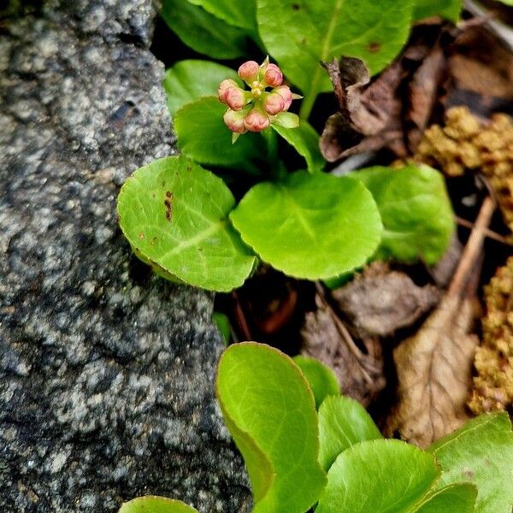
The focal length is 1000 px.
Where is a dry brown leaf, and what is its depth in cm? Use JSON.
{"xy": [440, 355], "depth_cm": 21.1}
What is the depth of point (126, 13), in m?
0.197
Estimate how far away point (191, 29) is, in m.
0.213
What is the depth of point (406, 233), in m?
0.218
